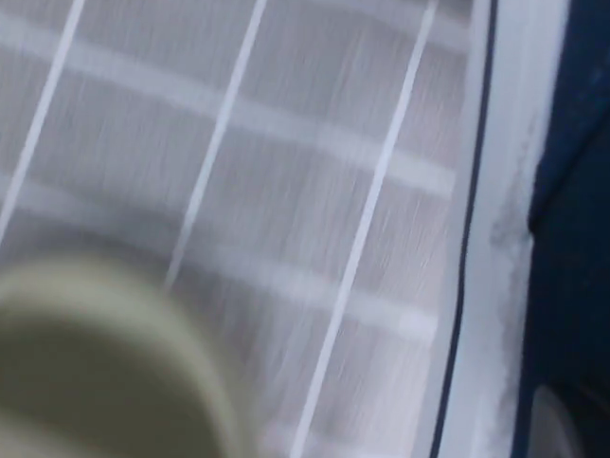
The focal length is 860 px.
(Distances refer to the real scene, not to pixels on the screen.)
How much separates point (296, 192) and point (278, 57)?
0.042 metres

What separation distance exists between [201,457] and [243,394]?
2.8 cm

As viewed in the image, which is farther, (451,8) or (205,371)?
(451,8)

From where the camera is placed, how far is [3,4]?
0.822ft

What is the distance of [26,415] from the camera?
0.197 m

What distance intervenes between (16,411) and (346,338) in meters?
0.097

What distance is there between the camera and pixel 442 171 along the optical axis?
0.263 meters

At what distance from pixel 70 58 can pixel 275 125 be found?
6.3cm

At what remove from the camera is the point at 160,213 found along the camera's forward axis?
25.0 centimetres

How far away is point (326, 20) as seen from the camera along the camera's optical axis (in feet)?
0.861

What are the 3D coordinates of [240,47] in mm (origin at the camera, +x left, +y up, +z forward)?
(20, 54, 259)

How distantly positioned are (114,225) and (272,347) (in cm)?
5.8

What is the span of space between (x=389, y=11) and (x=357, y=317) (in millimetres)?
93

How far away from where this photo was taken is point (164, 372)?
218mm

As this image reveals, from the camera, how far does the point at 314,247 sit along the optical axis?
255 millimetres

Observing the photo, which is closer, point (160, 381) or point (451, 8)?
point (160, 381)

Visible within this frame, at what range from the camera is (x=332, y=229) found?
0.256 m

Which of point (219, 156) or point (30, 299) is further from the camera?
point (219, 156)

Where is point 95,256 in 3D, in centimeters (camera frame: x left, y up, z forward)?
(5.8, -0.8, 23.6)

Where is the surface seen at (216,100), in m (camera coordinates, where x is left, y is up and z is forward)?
(0.026, 0.038, 0.256)

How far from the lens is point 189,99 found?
0.837 feet
